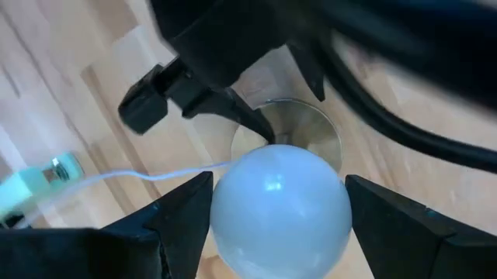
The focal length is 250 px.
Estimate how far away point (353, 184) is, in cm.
9.7
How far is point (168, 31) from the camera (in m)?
0.084
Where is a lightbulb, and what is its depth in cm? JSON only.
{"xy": [277, 205], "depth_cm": 8.8}
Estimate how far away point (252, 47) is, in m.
0.096
